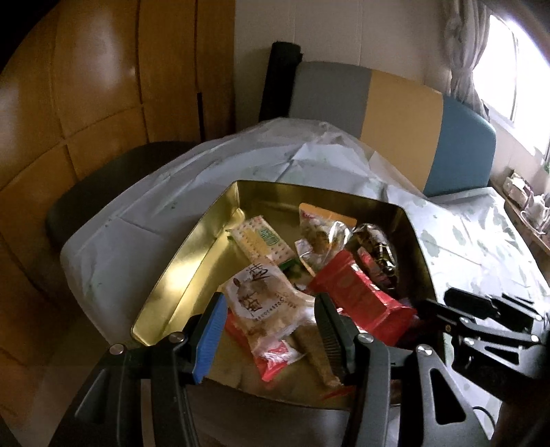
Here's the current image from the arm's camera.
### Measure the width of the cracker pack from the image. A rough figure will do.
2 inches

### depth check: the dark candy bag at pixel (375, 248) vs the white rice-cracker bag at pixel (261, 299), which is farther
the dark candy bag

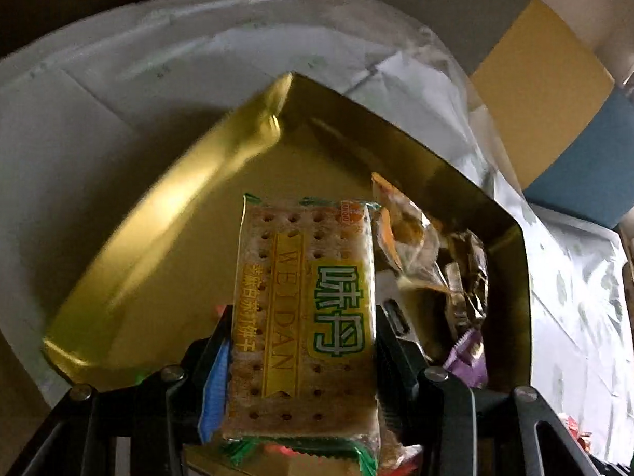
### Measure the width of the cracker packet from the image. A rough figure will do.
2 inches

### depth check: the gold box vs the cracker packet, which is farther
the gold box

